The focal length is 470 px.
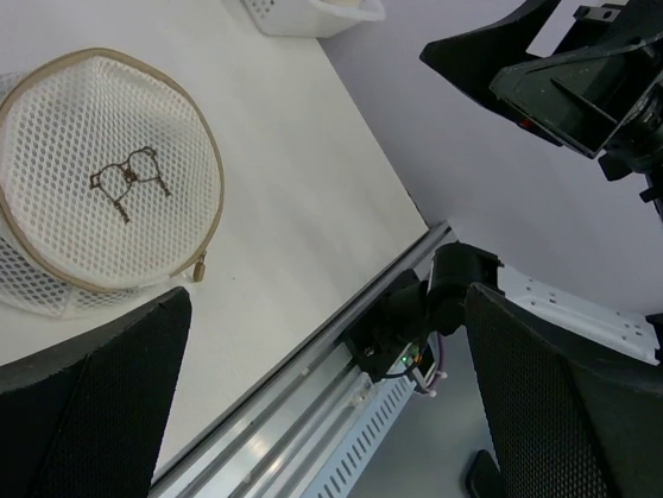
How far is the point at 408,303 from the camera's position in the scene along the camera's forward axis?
553mm

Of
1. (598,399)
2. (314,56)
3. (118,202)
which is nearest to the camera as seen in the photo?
(598,399)

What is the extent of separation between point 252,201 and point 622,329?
0.429 meters

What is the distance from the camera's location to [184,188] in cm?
34.9

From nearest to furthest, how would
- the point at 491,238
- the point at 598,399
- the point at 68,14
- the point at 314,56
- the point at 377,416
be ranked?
1. the point at 598,399
2. the point at 68,14
3. the point at 377,416
4. the point at 314,56
5. the point at 491,238

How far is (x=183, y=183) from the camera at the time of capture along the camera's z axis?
1.143ft

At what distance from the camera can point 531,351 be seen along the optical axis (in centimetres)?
9.9

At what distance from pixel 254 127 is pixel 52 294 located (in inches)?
12.61

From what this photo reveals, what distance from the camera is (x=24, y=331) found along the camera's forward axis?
30.9cm

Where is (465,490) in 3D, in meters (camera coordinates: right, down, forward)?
(0.165, 0.298, 0.580)

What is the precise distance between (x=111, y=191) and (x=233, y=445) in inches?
8.94

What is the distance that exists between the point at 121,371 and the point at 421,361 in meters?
0.541

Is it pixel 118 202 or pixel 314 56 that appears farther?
pixel 314 56

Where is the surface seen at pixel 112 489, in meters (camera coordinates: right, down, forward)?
(-0.045, 0.050, 0.096)

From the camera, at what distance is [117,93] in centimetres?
31.3

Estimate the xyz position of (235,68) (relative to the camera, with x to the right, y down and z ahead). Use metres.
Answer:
(-0.121, -0.228, 0.579)

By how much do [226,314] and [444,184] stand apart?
524 mm

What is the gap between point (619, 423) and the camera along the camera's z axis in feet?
0.229

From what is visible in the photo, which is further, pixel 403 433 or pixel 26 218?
pixel 403 433

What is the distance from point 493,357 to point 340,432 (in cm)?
38.4

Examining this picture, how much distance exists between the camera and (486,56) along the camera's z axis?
34.2 centimetres

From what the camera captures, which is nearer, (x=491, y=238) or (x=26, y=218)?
(x=26, y=218)

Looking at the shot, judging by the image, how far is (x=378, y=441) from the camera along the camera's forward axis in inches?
19.87
